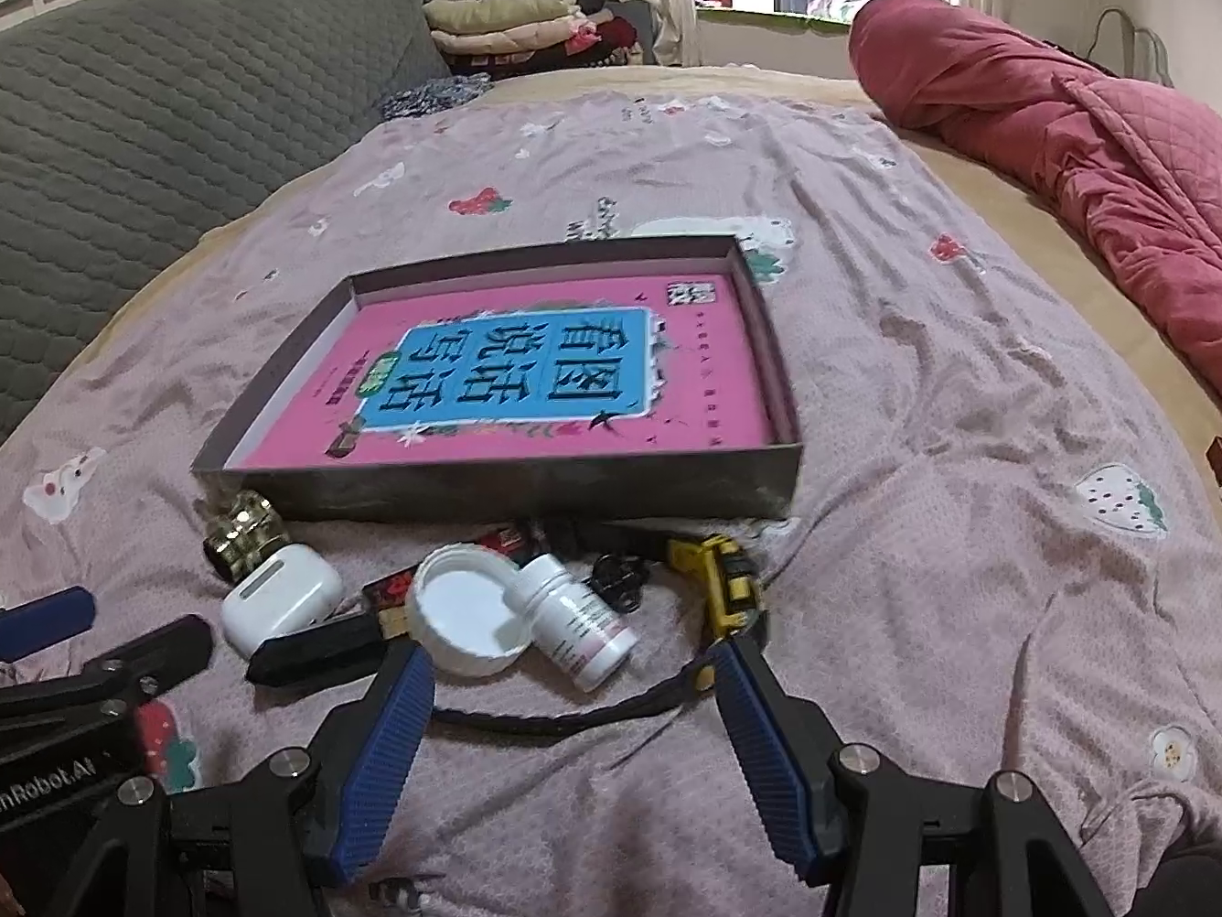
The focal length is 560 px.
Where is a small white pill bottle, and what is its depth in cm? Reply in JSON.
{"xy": [578, 618], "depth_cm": 18.6}
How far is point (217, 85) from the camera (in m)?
0.638
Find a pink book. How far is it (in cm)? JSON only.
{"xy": [511, 375], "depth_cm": 30.7}
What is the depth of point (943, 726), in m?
0.156
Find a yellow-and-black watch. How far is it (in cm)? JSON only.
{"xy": [722, 578], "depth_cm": 18.1}
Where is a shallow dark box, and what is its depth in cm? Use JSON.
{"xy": [511, 487], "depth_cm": 22.8}
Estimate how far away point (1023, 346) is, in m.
0.275
